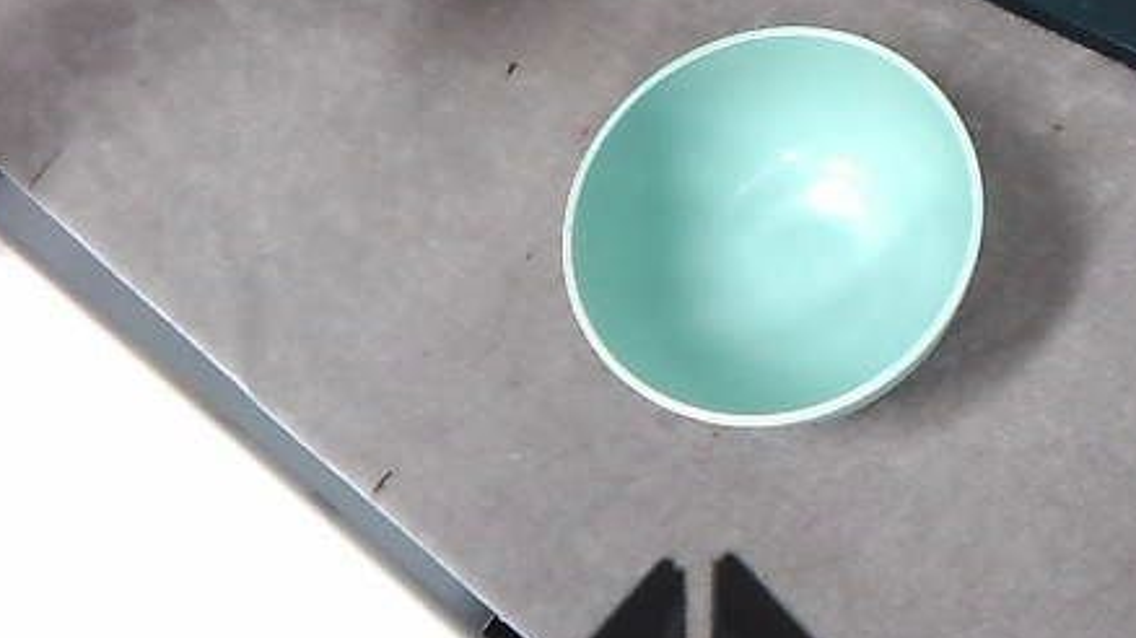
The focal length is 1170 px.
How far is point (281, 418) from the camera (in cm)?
41.6
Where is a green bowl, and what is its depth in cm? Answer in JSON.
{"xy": [771, 229], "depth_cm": 37.8}
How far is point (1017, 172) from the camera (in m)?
0.366
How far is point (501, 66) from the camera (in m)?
0.438
